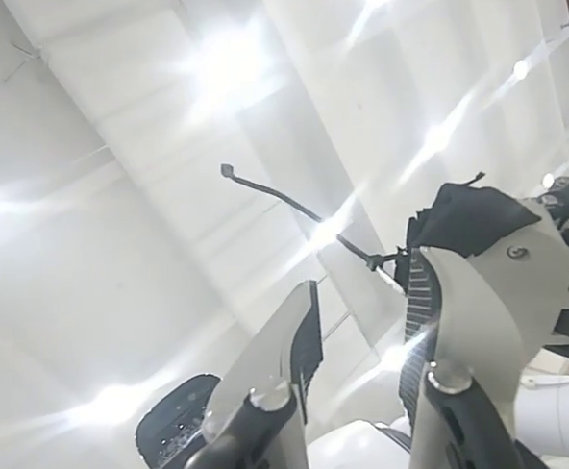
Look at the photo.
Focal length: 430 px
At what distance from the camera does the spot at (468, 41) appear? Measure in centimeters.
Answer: The spot at (468, 41) sits about 414.0 cm away.
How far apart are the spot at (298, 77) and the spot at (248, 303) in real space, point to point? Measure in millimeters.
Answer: Around 1625 mm, point to point.
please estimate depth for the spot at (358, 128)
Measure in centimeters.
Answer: That's 351.7 cm.
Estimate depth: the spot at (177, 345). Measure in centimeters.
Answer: Depth: 289.0 cm.
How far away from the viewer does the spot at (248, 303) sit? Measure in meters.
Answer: Depth: 2.993 m.
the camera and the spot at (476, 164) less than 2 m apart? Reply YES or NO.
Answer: NO.
